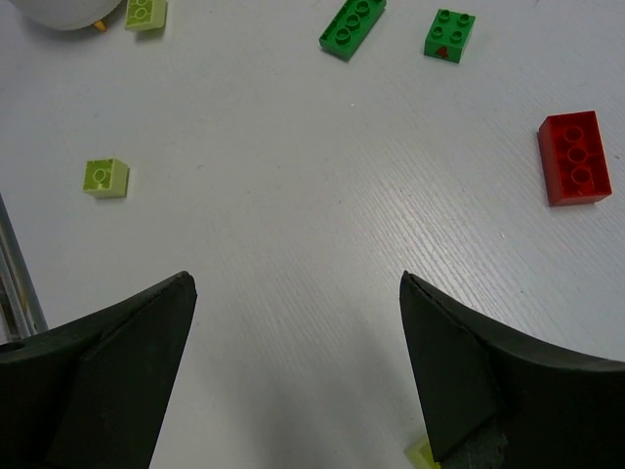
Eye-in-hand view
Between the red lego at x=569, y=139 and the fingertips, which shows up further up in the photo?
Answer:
The red lego at x=569, y=139.
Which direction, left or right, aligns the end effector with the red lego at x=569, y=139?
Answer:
right
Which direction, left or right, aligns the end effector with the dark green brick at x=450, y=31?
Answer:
right
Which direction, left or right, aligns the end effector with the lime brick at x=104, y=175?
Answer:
left
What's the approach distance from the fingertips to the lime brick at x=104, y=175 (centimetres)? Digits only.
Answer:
18.8
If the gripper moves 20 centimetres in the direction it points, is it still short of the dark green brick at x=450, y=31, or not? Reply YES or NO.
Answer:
YES.
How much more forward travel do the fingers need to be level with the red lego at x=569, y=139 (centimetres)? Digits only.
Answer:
15.4
